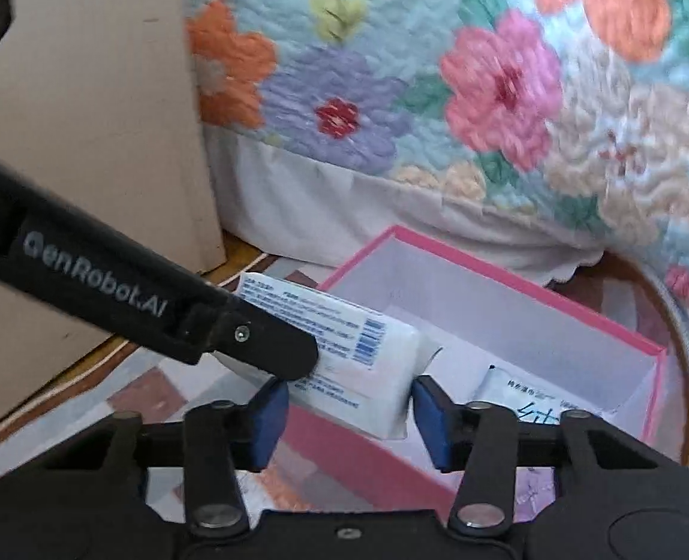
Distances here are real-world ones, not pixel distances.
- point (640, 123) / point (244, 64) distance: 37.8 cm
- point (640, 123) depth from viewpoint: 24.2 cm
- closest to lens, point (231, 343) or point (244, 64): point (231, 343)
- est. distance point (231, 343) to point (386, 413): 5.0 cm
